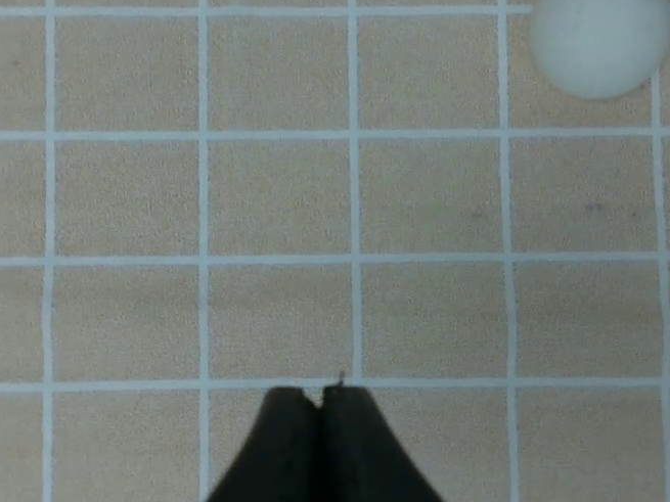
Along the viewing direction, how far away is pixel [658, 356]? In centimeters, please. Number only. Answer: 29.3
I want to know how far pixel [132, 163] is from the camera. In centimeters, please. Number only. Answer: 28.6
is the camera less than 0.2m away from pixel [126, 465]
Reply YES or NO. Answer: NO
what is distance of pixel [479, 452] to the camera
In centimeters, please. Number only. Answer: 28.9
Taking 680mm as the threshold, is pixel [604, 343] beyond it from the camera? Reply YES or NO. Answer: NO
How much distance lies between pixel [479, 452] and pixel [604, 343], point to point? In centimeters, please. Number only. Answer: 5.2
